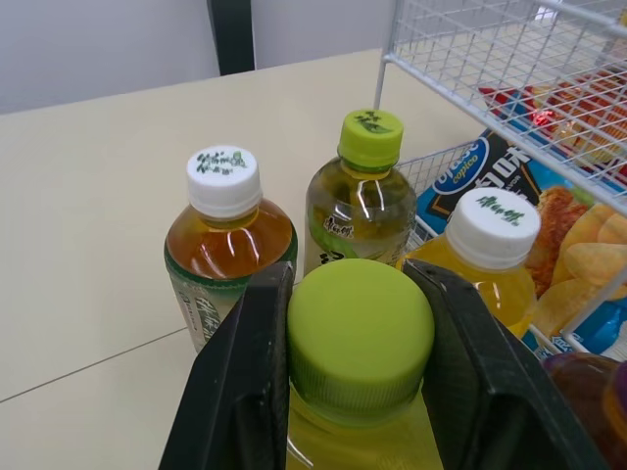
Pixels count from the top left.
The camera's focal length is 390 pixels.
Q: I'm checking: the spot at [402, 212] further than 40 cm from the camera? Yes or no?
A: no
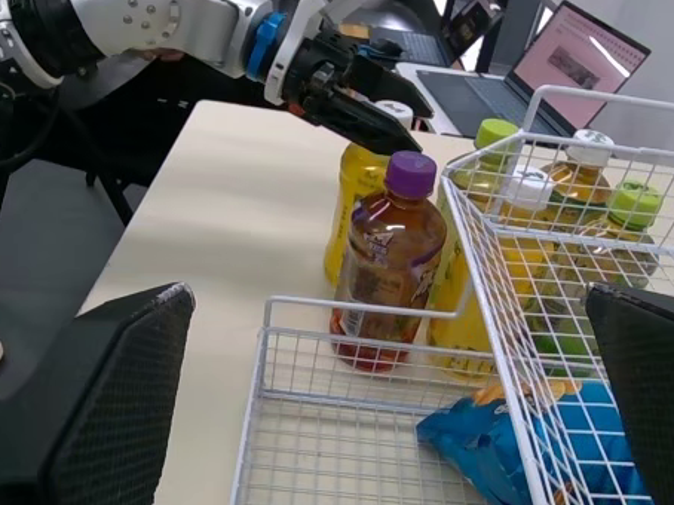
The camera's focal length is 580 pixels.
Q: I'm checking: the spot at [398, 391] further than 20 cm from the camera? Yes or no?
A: yes
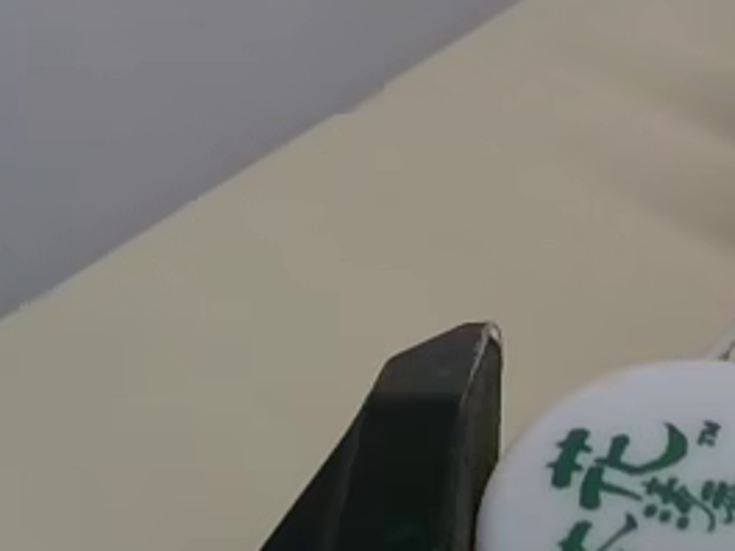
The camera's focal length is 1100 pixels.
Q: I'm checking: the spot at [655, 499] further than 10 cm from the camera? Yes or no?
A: no
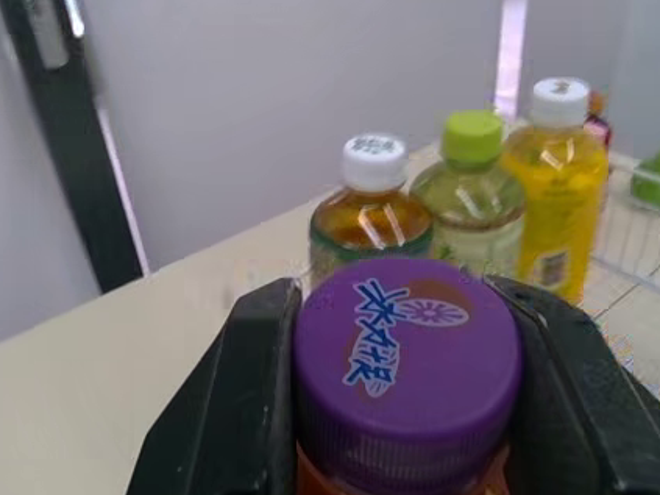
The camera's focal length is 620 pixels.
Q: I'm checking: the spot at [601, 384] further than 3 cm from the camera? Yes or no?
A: yes
